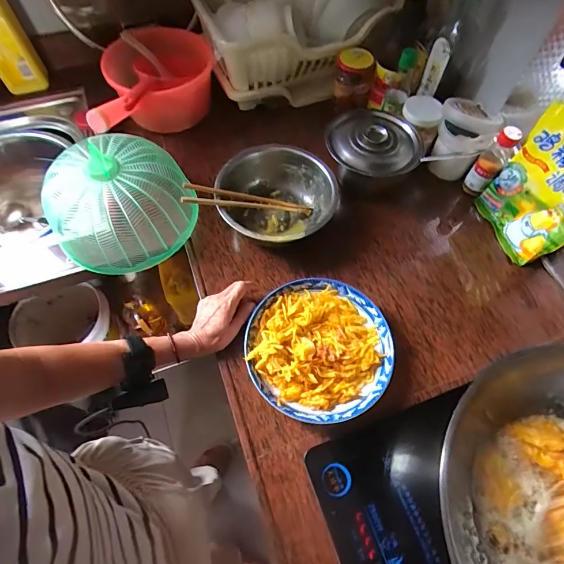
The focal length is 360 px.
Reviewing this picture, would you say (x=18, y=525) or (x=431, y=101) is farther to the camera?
(x=431, y=101)

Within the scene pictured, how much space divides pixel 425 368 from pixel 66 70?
3.580ft

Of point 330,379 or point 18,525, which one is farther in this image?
point 330,379

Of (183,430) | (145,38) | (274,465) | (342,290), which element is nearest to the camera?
(274,465)

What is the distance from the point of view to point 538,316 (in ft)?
1.92

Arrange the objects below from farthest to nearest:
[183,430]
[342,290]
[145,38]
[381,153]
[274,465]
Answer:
[183,430]
[145,38]
[381,153]
[342,290]
[274,465]

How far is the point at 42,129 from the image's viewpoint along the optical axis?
830 mm

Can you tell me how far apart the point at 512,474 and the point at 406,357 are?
0.599 feet

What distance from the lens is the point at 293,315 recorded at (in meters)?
0.54

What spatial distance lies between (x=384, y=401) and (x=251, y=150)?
0.49m

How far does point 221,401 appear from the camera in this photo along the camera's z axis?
85.08 inches

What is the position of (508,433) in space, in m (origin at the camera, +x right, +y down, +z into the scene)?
(0.283, 0.189, 0.447)

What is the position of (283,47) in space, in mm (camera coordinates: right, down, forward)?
(3, -428, 651)

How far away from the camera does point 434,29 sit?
637mm

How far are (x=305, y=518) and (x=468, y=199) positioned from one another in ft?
2.03

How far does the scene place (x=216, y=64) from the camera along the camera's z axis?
2.214 ft

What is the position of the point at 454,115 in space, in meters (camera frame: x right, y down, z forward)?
(0.304, -0.294, 0.632)

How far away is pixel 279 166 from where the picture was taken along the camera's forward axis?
67.2 cm

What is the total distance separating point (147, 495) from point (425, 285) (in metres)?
0.51

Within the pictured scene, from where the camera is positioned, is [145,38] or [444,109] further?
[145,38]

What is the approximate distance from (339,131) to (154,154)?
1.086 ft

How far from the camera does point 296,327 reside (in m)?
0.53

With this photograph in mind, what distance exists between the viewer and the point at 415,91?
0.69m
